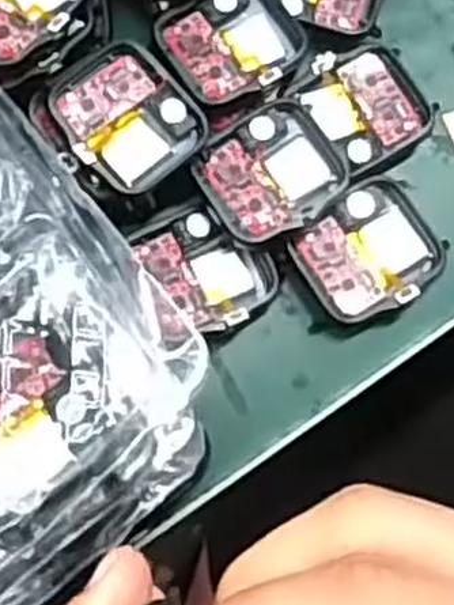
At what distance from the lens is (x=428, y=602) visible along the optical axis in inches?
7.12

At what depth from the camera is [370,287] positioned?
0.981 ft

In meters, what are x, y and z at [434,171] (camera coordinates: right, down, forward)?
(0.067, -0.043, 0.316)

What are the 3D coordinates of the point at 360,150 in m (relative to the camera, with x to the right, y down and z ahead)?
(0.043, -0.049, 0.307)

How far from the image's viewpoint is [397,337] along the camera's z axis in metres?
0.305

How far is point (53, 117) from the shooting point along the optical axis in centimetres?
27.6

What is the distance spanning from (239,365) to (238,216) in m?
0.045

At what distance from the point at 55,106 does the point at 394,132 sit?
0.110 m

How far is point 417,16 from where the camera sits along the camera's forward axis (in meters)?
0.327

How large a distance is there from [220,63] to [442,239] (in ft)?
0.290

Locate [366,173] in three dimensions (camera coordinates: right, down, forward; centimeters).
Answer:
(4.4, -4.1, 30.2)

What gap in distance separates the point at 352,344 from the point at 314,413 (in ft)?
0.082

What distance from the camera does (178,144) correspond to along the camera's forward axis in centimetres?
28.6

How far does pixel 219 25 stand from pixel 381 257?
8.9 cm

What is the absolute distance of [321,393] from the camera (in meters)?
0.300

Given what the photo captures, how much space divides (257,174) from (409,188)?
0.051 metres

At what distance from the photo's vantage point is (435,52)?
327 mm

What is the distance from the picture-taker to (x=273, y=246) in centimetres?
29.5
